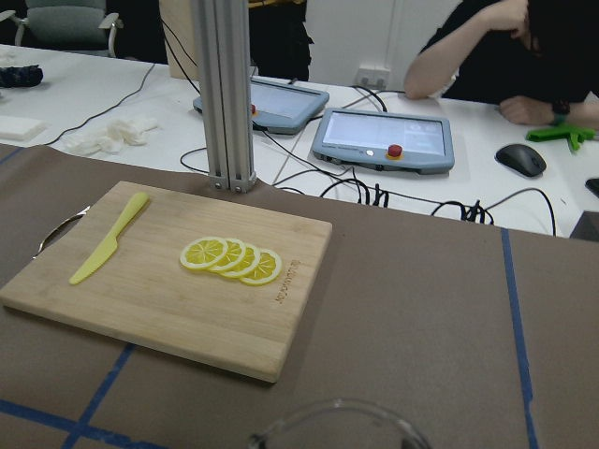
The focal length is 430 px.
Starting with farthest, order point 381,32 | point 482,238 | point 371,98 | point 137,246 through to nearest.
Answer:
point 381,32
point 371,98
point 482,238
point 137,246

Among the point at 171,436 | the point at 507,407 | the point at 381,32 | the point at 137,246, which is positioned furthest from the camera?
the point at 381,32

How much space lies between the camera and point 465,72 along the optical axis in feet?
3.955

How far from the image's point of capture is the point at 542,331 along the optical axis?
18.72 inches

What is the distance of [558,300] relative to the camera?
510 millimetres

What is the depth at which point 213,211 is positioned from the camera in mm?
598

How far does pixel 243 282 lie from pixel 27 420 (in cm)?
23.7

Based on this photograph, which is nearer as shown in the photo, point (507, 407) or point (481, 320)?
point (507, 407)

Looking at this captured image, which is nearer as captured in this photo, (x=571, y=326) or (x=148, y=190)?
(x=571, y=326)

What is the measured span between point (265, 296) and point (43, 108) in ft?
3.139

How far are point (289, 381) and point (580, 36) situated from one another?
108.1 centimetres

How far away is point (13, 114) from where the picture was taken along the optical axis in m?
1.075

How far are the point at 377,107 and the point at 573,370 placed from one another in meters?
0.824

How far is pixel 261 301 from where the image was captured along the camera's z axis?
0.478m

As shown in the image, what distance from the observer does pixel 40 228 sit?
0.590 m

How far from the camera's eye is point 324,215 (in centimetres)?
62.2

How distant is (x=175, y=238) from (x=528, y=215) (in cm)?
63.1

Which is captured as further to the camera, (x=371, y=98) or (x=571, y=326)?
(x=371, y=98)

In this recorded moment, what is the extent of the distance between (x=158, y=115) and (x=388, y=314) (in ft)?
2.765

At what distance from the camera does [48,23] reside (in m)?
2.276

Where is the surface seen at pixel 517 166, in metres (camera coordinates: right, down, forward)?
(0.457, -0.119, 0.914)

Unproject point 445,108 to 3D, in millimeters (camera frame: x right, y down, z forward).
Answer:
(384, -304, 1151)

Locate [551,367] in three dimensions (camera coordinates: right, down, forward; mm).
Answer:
(257, 148, 442)
